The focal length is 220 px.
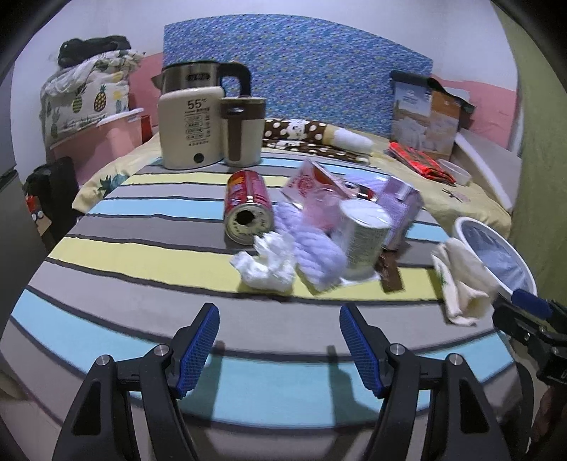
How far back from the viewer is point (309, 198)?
207 millimetres

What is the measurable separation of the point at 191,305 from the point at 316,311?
9.9 cm

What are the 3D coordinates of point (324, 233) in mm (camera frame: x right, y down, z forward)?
(39, -14, 196)

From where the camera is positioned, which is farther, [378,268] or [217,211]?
[217,211]

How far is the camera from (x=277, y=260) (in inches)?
6.33

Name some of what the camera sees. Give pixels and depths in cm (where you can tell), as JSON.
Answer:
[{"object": "lilac foam net", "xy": [315, 255]}, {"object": "cream kettle", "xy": [190, 131], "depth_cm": 33.3}, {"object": "white tin", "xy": [364, 236], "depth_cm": 16.8}, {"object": "striped cloth", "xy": [142, 259], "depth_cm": 18.8}, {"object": "mug", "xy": [243, 131], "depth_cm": 33.9}, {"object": "red can", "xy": [246, 204], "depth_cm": 19.3}]

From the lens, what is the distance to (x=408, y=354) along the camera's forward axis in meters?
0.067

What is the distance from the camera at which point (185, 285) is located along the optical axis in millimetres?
172

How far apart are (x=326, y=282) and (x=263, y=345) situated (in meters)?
0.074

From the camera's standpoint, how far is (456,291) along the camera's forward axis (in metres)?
0.167

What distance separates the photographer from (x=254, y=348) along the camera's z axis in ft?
0.451

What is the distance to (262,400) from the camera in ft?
0.360

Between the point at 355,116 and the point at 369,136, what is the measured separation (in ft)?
0.608

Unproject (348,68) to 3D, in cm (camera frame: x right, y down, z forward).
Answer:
(45.1, -120.8, 103.8)

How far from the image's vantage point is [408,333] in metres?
0.151

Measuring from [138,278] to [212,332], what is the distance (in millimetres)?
118

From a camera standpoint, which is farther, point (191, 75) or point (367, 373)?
point (191, 75)

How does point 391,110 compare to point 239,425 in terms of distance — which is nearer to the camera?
point 239,425
